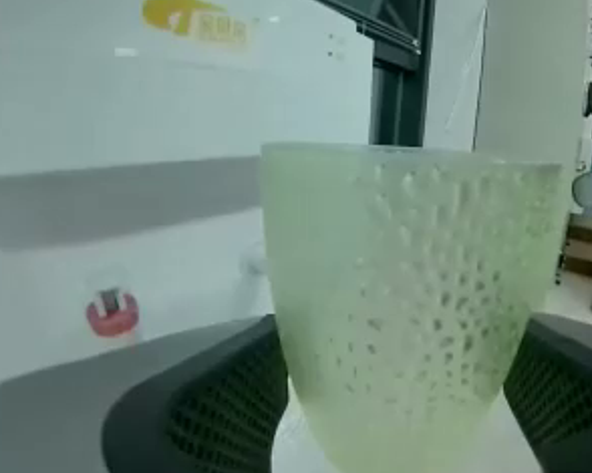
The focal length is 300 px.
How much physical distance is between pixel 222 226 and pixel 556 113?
3.883 feet

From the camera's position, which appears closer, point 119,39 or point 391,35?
point 119,39

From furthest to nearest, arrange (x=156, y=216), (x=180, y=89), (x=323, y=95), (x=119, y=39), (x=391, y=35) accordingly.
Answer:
(x=391, y=35)
(x=323, y=95)
(x=156, y=216)
(x=180, y=89)
(x=119, y=39)

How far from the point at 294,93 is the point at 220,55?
5.4 cm

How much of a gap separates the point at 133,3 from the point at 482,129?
124.5cm

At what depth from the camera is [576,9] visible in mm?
561

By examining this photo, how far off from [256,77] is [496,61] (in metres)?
1.20

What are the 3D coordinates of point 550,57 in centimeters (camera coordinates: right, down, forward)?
(89.2, -62.3, 70.3)

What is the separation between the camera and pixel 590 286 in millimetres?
1156

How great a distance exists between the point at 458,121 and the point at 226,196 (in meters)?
1.19

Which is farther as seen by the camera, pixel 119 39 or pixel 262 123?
pixel 262 123

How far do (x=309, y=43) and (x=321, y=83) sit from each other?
2.8cm

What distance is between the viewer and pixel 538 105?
0.80m

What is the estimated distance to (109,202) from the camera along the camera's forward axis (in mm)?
152

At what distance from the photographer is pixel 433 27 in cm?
101.2

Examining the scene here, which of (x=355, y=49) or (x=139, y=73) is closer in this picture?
(x=139, y=73)

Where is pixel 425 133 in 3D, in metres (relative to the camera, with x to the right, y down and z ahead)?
(0.559, -0.444, 1.193)

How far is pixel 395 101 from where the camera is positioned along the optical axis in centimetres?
124.6

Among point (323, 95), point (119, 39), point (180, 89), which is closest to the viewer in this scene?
point (119, 39)

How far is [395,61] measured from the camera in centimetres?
103.0

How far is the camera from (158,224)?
0.569 feet

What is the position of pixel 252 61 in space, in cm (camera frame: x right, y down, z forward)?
(-2.9, -9.4, 15.5)

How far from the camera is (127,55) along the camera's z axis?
0.12 metres
